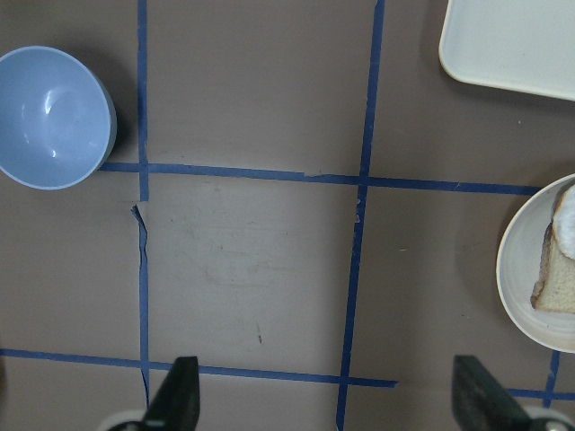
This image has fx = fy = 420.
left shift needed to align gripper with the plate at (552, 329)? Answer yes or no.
no
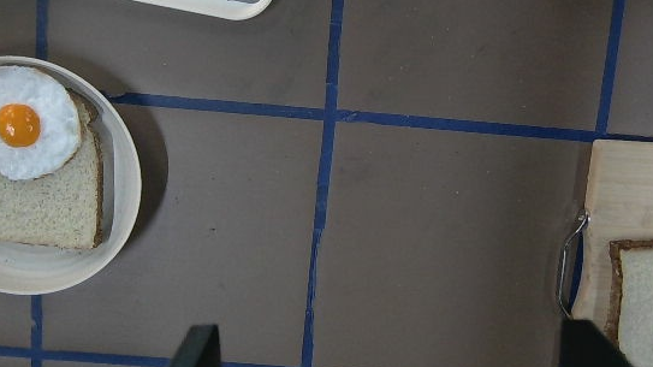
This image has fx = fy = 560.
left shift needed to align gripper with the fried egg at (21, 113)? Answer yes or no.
yes
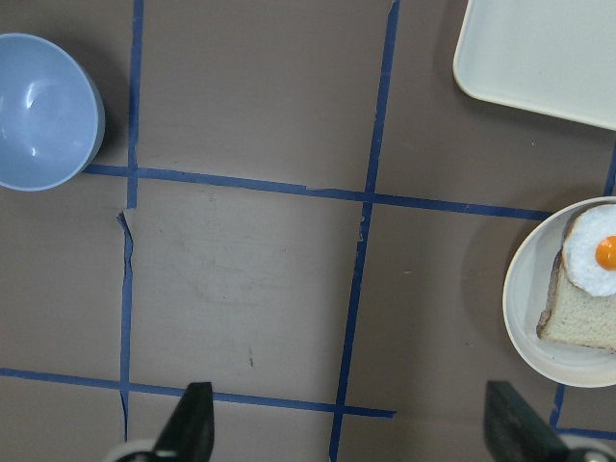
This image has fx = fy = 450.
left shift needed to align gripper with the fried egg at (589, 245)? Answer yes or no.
no
